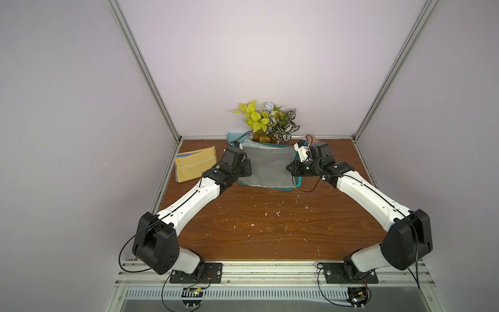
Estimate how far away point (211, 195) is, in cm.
55.3
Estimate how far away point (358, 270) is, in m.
0.626
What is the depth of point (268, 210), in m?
0.914
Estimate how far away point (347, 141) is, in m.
1.233
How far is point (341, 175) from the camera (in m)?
0.566
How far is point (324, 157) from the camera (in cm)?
63.4
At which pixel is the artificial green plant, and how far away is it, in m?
(273, 124), 0.942 m
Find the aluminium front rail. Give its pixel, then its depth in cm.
(309, 272), 76.4 cm
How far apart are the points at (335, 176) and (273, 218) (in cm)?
42.9
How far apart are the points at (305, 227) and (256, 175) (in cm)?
33.2
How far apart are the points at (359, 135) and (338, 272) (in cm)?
83.1
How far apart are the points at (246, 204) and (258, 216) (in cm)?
8.5
